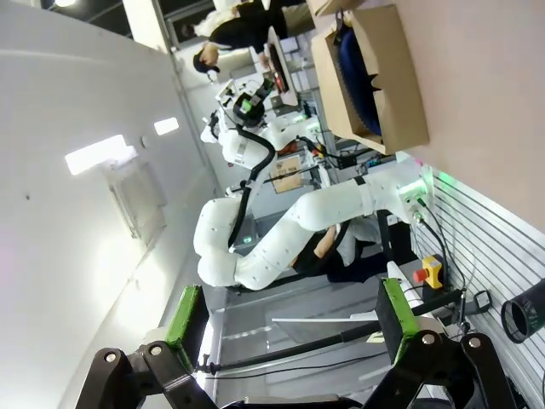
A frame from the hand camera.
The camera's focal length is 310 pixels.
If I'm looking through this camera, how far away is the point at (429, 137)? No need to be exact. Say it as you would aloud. Forty-seven centimetres.
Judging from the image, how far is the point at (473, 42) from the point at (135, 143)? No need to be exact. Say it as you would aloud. Three hundred fifty centimetres.
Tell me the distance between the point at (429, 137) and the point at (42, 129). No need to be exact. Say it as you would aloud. Two hundred forty-one centimetres.
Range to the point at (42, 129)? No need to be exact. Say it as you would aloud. One hundred seventy-seven centimetres.
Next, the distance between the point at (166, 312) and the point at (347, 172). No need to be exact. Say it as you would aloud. Two hundred nineteen centimetres.
